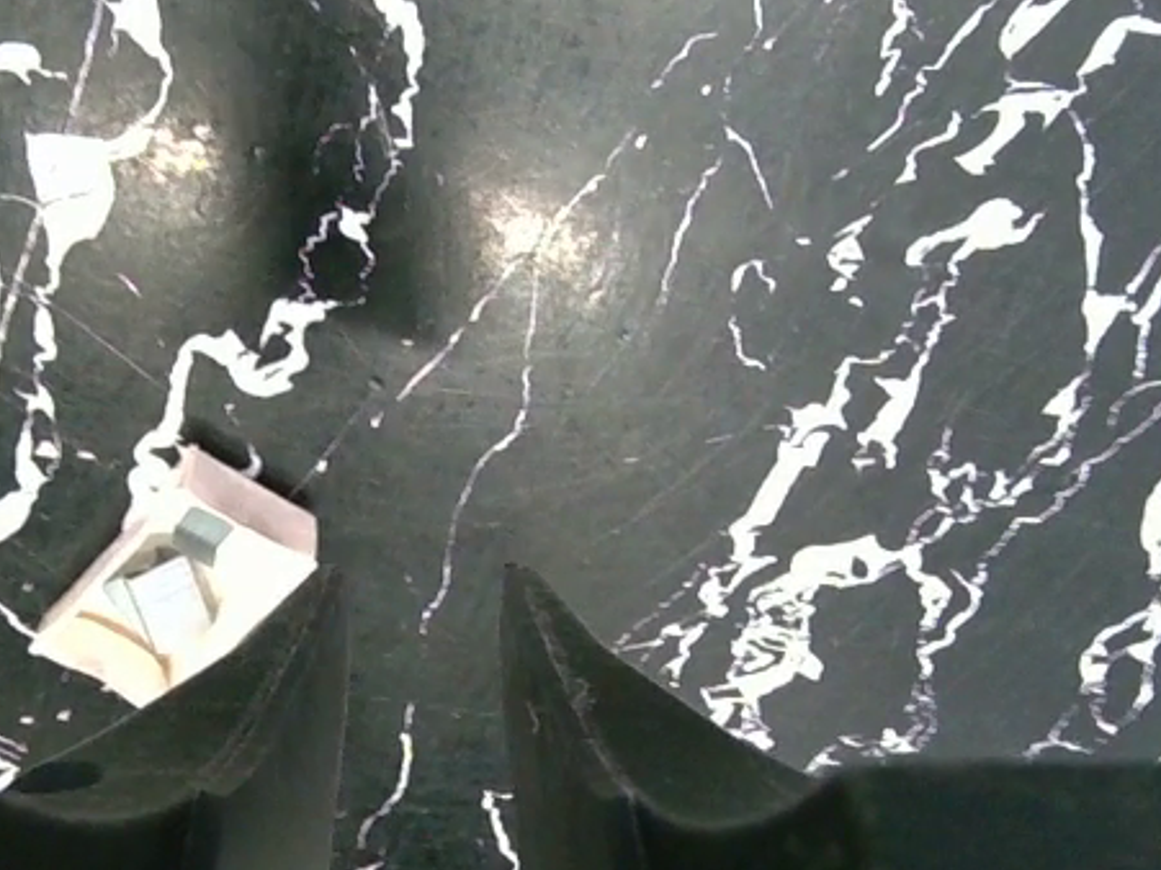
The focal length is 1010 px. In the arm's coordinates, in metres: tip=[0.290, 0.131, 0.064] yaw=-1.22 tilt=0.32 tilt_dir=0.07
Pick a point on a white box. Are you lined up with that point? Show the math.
White box: at (212, 549)
Spot straight below the gripper: (402, 420)
Offset right in the picture: about -0.037 m
Offset up in the picture: about -0.022 m
Picture right, in the arm's axes = (cos(yaw), sin(yaw)) = (cos(-1.22), sin(-1.22)) = (0.344, -0.939)
Picture up, in the arm's axes = (-sin(yaw), cos(yaw)) = (0.939, 0.344)
Move = offset right * picture right + offset up * picture up = -0.037 * (0.344, -0.939) + (-0.022) * (0.939, 0.344) = (-0.033, 0.027) m
Target = tip + move = (0.290, 0.131) + (-0.033, 0.027) = (0.257, 0.158) m
Length of the move = sqrt((-0.033)^2 + 0.027^2) = 0.043 m
Lined up (within 0.02 m)? 0.043 >= 0.02, so no
